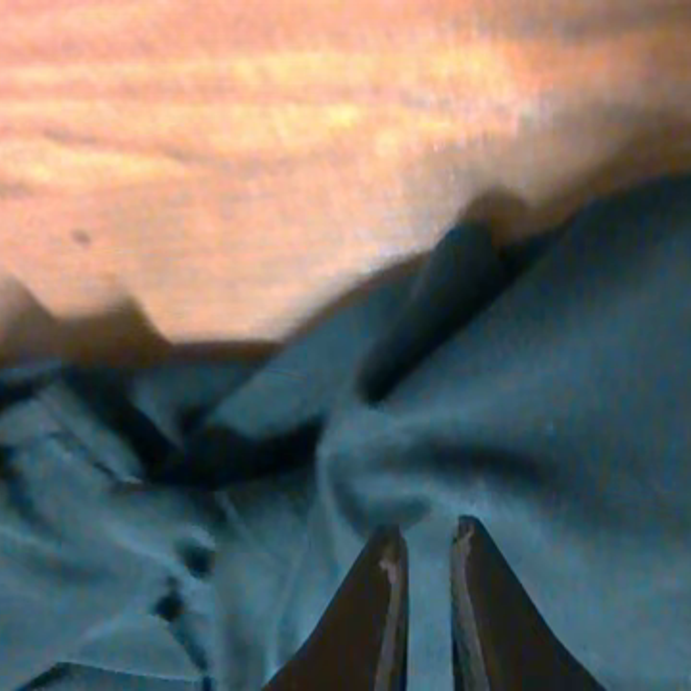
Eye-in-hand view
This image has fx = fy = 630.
How far do I shift left or right to line up with the dark fabric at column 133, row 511? Left by 90 mm
How far to go forward till I'm level with the dark fabric? Around 80 mm
